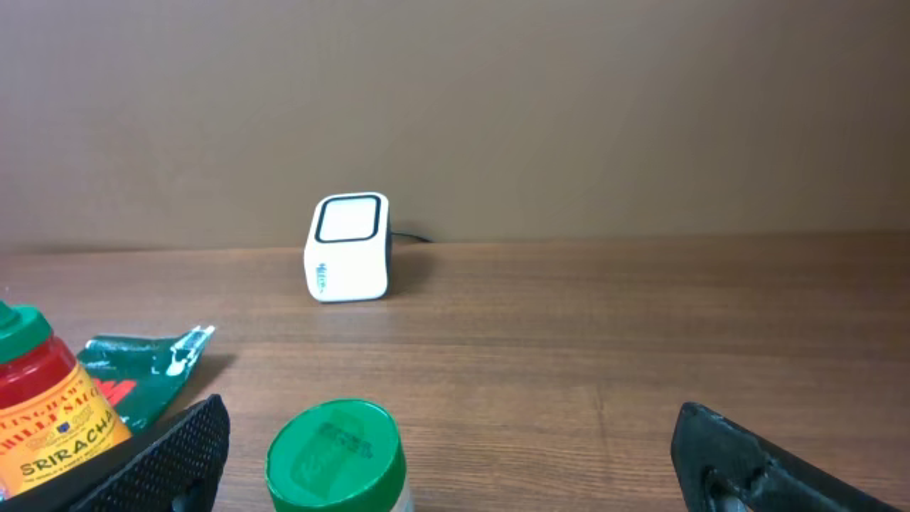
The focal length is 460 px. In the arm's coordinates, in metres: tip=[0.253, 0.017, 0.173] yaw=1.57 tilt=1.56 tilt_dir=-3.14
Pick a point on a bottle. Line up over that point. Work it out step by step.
Bottle: pixel (61, 425)
Where the gripper would land: below the image
Error right in the image: about -0.200 m
Error up in the image: about 0.096 m
Image right, in the arm's axes = (cos(yaw), sin(yaw)) = (cos(1.57), sin(1.57)) = (0.001, 1.000)
Image up, in the arm's axes = (-sin(yaw), cos(yaw)) = (-1.000, 0.001)
Move = error right * image right + error up * image up = -0.200 * (0.001, 1.000) + 0.096 * (-1.000, 0.001) = (-0.096, -0.200) m
New position = tip + move = (0.253, 0.017) + (-0.096, -0.200) = (0.157, -0.183) m
Length of the move = sqrt((-0.096)^2 + (-0.200)^2) = 0.222 m
Already lined up (within 0.02 m)? 0.222 >= 0.02, so no
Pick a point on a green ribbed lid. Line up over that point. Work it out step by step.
Green ribbed lid: pixel (336, 468)
Where the gripper would land: below the image
Error right in the image: about -0.060 m
Error up in the image: about 0.077 m
Image right, in the arm's axes = (cos(yaw), sin(yaw)) = (cos(1.57), sin(1.57)) = (0.001, 1.000)
Image up, in the arm's axes = (-sin(yaw), cos(yaw)) = (-1.000, 0.001)
Move = error right * image right + error up * image up = -0.060 * (0.001, 1.000) + 0.077 * (-1.000, 0.001) = (-0.077, -0.060) m
New position = tip + move = (0.253, 0.017) + (-0.077, -0.060) = (0.176, -0.043) m
Length of the move = sqrt((-0.077)^2 + (-0.060)^2) = 0.098 m
Already lined up (within 0.02 m)? 0.098 >= 0.02, so no
